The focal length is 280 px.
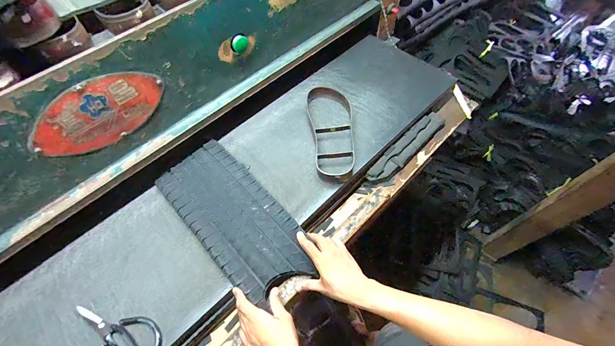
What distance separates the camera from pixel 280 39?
27.36 inches

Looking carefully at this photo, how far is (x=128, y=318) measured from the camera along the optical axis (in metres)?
0.520

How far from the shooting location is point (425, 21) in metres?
1.459

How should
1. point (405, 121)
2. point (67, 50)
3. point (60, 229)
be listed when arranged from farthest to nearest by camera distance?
point (405, 121) → point (60, 229) → point (67, 50)

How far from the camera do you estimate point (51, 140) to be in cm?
48.2

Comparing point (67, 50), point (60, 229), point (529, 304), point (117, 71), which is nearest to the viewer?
point (67, 50)

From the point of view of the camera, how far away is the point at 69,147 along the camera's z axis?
51.0 centimetres

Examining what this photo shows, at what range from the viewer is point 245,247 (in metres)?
0.568

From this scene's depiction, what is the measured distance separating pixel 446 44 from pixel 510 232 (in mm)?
1030

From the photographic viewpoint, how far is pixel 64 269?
1.897ft

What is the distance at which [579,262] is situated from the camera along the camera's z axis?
1243 millimetres

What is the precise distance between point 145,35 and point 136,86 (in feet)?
0.321

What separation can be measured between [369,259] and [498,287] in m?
0.639

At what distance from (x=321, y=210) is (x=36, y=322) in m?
0.594

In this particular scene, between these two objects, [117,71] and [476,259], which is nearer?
[117,71]

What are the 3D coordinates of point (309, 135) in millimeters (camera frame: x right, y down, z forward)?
(4, -95, 714)

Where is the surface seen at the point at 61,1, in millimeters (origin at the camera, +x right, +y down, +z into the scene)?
(-420, -292, 481)

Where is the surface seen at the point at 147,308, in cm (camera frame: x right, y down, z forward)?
(-30.7, 26.1, 52.8)

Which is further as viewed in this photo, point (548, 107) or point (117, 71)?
point (548, 107)

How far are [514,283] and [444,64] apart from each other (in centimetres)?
121.2

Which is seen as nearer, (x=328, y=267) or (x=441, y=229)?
(x=328, y=267)

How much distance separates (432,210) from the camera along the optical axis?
1.545 metres

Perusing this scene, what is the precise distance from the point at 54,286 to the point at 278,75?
68.0 cm
